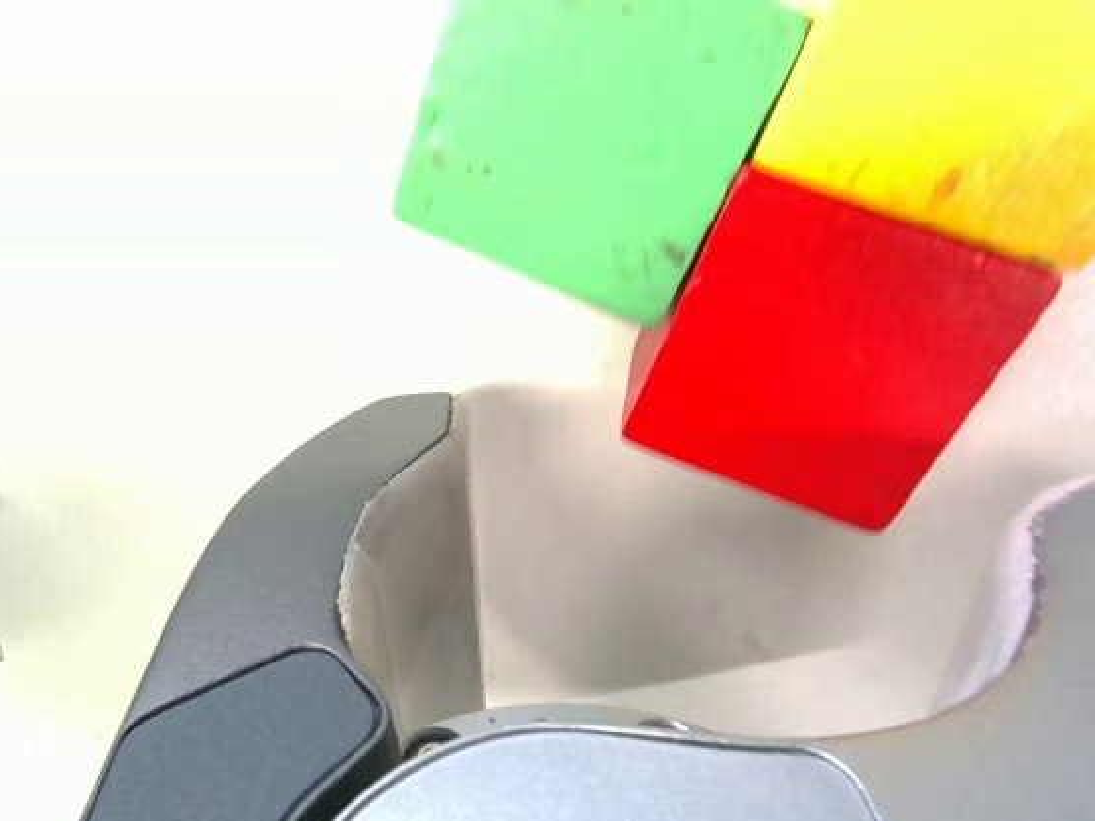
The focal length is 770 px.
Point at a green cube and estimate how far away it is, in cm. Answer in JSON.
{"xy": [595, 140], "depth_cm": 9.7}
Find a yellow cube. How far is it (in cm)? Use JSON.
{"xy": [958, 109], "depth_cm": 8.5}
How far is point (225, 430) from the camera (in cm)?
18.0
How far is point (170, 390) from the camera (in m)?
0.179
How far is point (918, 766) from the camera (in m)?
0.057
